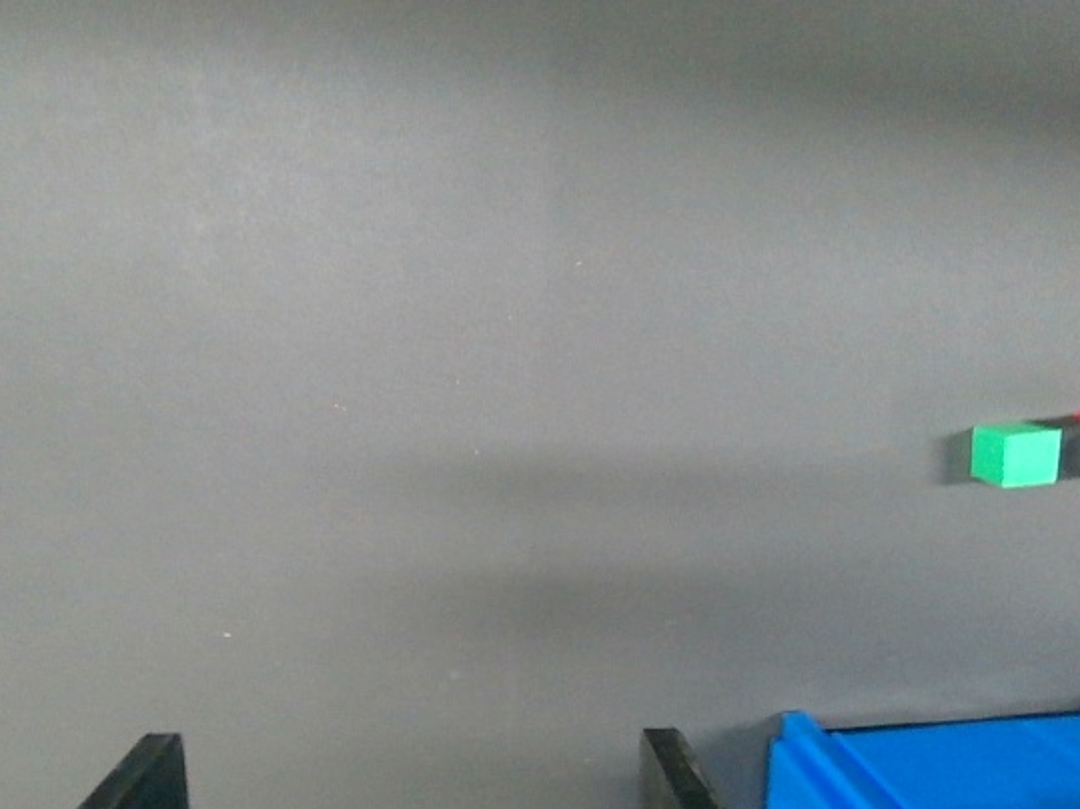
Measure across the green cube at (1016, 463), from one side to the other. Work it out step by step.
Physical span ≈ 4.3 cm
Edges: (1016, 423), (1016, 487)
Span in the image = 487 - 423 = 64 px
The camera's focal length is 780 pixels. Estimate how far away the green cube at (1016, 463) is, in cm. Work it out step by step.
Distance = focal length × physical span / span in the image = 780 × 4.3 / 64 = 52.4 cm
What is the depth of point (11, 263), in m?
0.471
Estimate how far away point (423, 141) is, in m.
0.469
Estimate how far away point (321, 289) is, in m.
0.485
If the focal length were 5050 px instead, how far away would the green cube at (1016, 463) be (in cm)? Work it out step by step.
Distance = focal length × physical span / span in the image = 5050 × 4.3 / 64 = 339.3 cm
